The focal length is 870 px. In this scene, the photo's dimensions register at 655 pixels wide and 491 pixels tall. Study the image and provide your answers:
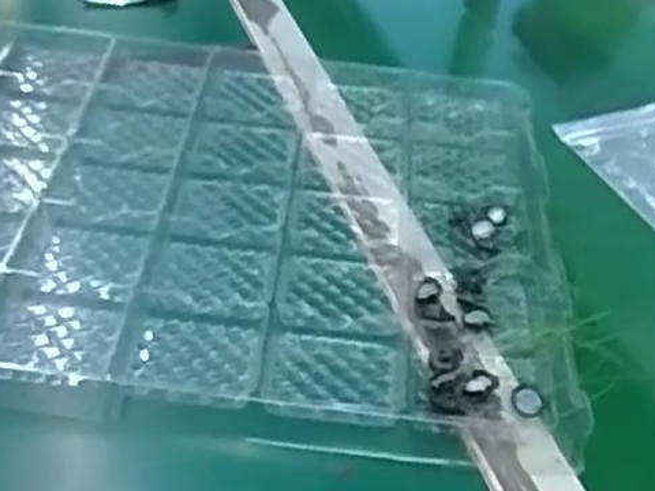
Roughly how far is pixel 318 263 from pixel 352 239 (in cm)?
3.2

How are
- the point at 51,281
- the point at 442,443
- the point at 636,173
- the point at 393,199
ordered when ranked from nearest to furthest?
the point at 442,443 < the point at 51,281 < the point at 393,199 < the point at 636,173

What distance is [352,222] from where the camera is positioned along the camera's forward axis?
1.749 ft

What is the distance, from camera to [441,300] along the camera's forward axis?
472 mm

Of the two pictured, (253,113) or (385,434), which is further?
(253,113)

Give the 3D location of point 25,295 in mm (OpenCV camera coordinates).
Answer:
(-161, 26, 454)

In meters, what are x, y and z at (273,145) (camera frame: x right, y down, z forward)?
(-0.037, -0.067, 0.580)

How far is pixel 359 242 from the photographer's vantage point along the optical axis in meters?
0.516

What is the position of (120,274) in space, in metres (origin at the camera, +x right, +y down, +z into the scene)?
(-0.115, 0.016, 0.477)

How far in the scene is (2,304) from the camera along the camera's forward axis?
1.471 ft

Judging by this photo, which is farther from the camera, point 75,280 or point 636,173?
point 636,173

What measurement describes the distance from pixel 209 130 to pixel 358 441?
0.866 feet

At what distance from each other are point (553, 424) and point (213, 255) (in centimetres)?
20.3

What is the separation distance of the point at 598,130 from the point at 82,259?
15.24 inches

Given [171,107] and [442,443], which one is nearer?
[442,443]

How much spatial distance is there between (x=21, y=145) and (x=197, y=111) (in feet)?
0.389

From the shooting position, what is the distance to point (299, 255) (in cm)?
49.8

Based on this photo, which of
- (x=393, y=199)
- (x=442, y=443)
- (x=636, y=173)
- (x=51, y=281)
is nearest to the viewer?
(x=442, y=443)

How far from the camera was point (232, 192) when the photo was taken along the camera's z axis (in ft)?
1.770

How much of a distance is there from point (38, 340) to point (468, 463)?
0.218 m

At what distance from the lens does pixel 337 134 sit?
59.7 cm

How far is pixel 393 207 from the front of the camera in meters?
0.538

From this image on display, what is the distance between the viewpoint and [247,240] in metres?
0.500
